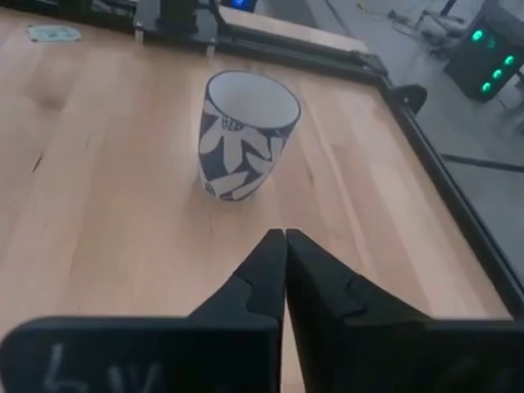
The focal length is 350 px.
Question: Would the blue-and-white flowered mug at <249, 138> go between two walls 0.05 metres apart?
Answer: No.

